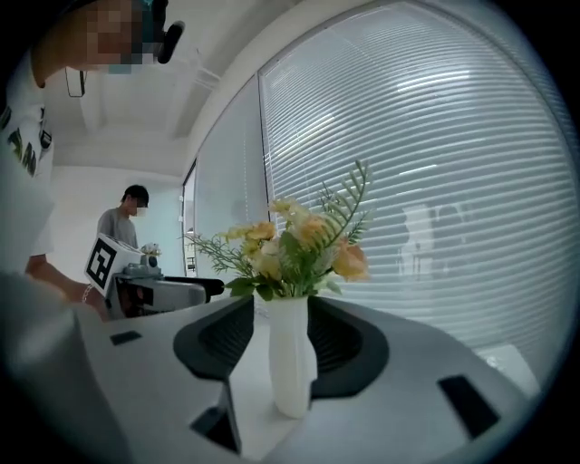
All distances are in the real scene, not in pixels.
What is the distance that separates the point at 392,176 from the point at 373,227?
0.446 ft

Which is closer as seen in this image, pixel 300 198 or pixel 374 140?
pixel 374 140

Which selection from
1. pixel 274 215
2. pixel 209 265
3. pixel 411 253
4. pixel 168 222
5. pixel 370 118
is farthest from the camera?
pixel 168 222

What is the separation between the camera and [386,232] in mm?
290

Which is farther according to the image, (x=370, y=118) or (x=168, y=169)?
(x=168, y=169)

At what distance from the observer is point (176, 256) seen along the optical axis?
1.81 m

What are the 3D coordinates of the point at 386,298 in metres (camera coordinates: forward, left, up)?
(0.281, -0.247, -0.174)

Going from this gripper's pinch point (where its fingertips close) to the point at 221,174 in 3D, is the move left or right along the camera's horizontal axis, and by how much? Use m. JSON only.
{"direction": "left", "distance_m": 0.460}

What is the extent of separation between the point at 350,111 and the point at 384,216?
0.34 meters

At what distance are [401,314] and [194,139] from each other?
266.6 centimetres

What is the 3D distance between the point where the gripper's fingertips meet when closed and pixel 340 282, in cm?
31.4

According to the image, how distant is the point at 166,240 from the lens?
1732 millimetres

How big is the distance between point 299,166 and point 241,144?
19.45 inches

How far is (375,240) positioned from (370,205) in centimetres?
9.0

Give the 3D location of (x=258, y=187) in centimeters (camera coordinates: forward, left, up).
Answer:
(59.7, 13.5, 19.3)

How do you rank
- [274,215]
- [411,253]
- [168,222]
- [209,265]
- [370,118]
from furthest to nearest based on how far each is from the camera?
[168,222], [209,265], [274,215], [370,118], [411,253]

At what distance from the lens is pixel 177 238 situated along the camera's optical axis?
1859 millimetres

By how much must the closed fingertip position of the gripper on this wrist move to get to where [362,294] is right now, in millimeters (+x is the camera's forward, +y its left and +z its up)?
(215, -206, -120)

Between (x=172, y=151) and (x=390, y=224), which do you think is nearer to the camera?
(x=390, y=224)

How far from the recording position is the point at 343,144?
1.165 feet

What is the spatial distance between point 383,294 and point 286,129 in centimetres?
67.0

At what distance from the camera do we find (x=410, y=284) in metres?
0.25

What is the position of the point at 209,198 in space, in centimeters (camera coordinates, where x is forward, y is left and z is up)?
(99.5, 63.0, 25.4)

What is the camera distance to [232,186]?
755 millimetres

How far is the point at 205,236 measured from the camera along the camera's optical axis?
105.5 centimetres

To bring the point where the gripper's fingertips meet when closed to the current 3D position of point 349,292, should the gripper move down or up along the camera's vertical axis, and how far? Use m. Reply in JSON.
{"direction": "down", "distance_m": 0.122}

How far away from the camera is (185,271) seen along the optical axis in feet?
6.16
